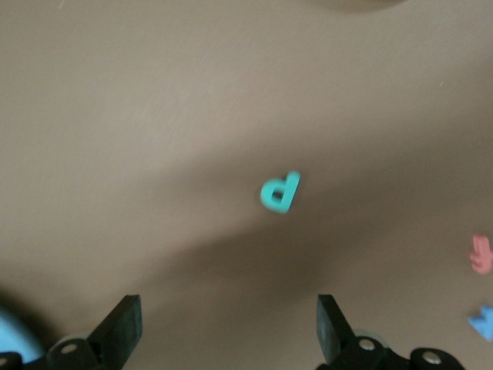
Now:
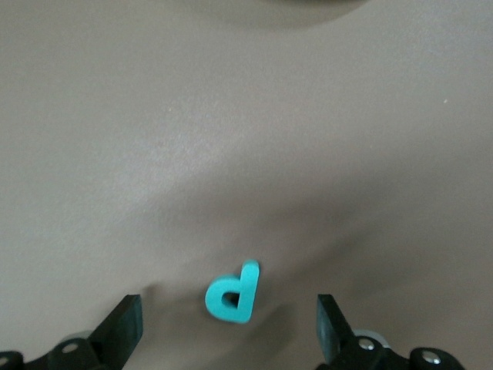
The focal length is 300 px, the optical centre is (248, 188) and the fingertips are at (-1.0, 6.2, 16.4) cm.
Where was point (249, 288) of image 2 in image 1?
[291, 189]
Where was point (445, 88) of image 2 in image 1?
[443, 75]
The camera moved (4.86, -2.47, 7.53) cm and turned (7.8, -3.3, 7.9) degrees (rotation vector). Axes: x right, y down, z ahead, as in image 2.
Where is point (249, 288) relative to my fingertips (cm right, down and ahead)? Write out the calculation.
In image 1: (291, 189)
Lens distortion: small
With the camera's turn undone = (291, 189) rotated by (-7.8, 3.3, -7.9) degrees = (312, 223)
Parallax in y = 223 − 288 = -65 px
Pixels from centre = 223 − 188 = 35 px
Depth = (focal length × move down − pixels from centre × move ahead) ÷ parallax = (300 × (-2.47) − 35 × 7.53) ÷ (-65) = (-741 − 263.55) ÷ (-65) = -1004.55 ÷ (-65) = 15.5 cm
Right of the camera = (x − centre x) × depth ÷ focal length = (249 − 248) × 15.5 ÷ 300 = 0.1 cm
Down from the camera = (y − centre y) × depth ÷ focal length = (288 − 188) × 15.5 ÷ 300 = 5.2 cm
From the fingertips = (right, down, depth) − fingertips = (0.1, 5.2, 15.5) − (-1.0, 6.2, 16.4) = (1.1, -1.0, -0.9) cm
Would the fingertips close on that exact spot? maybe
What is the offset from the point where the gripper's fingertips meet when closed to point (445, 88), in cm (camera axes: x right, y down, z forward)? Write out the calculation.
In image 1: (443, 75)
Lens distortion: small
With the camera's turn undone = (443, 75) rotated by (-7.8, 3.3, -7.9) degrees = (444, 90)
Parallax in y = 90 − 88 = 2 px, too small to triangulate
Depth by eye ≈ 16.7 cm
Right of the camera ≈ 11.1 cm
Down from the camera ≈ -5.7 cm
From the fingertips = (right, down, depth) − fingertips = (11.1, -5.7, 16.7) − (-1.0, 6.2, 16.4) = (12.1, -11.9, 0.3) cm
Would the fingertips close on that exact spot? no
